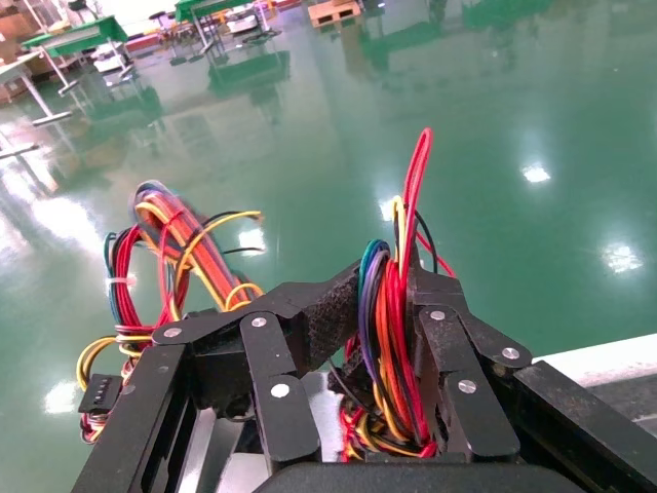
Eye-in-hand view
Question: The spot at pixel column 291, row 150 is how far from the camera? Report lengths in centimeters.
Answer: 277.6 centimeters.

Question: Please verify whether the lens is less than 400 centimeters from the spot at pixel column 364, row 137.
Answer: Yes.

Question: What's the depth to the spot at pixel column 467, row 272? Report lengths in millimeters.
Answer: 1629 millimeters.

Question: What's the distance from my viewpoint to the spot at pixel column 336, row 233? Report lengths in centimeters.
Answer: 203.9 centimeters.

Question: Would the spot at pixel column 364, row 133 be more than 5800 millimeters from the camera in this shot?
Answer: No.

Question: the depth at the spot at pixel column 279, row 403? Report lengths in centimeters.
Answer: 8.8 centimeters.

